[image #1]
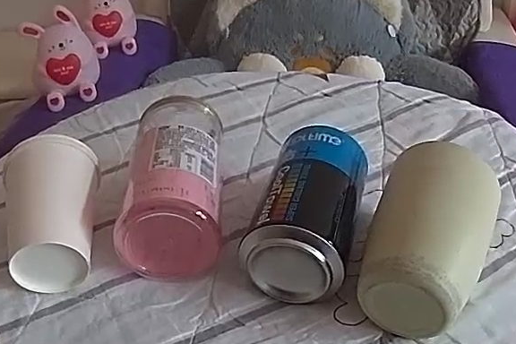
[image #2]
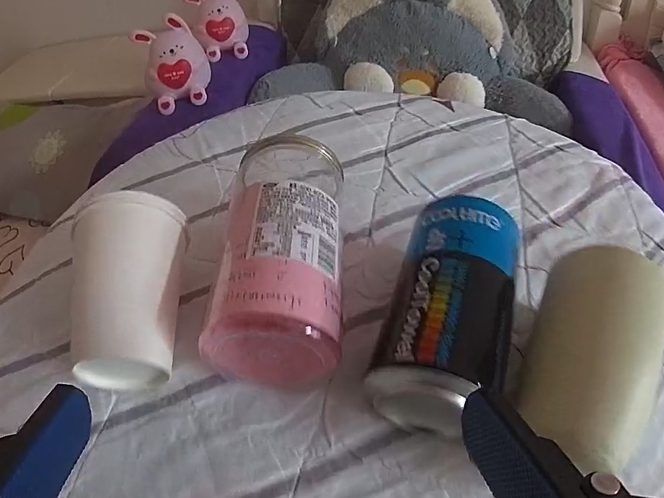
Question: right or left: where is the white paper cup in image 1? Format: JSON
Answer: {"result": "left"}

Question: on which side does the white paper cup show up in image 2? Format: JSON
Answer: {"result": "left"}

